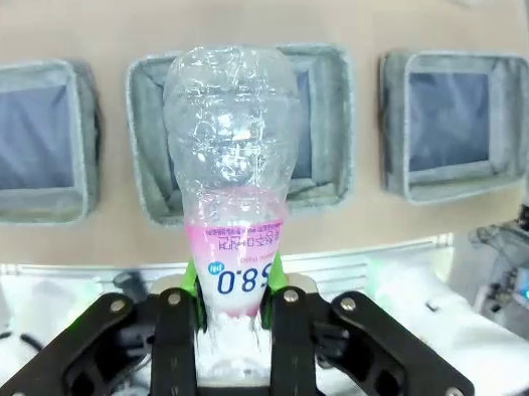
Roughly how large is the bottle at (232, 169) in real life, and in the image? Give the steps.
Real size ≈ 8.7 cm
Edge pixels: (232, 46), (232, 315)
Size in pixels = 315 − 46 = 269 px
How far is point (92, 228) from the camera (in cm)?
55.5
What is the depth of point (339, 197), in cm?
48.6
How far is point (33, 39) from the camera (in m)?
0.49
